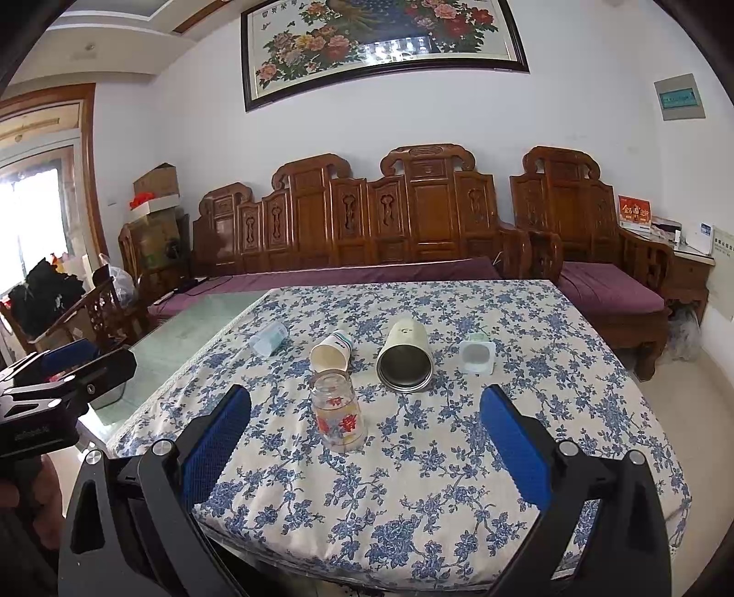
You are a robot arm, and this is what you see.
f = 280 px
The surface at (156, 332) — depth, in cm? 82.6
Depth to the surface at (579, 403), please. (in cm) 34.1
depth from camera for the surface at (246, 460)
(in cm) 34.6
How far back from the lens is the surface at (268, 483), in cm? 30.8
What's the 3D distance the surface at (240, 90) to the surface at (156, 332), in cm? 174.5
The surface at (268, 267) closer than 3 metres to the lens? yes
